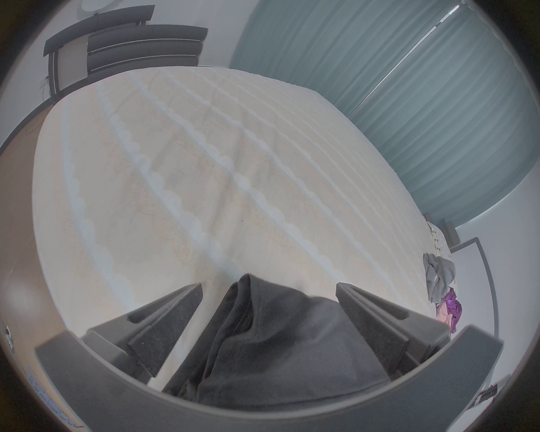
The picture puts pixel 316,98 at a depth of 690 mm.
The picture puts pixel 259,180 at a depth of 180 mm.
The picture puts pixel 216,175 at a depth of 154 mm.
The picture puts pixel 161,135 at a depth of 141 mm.
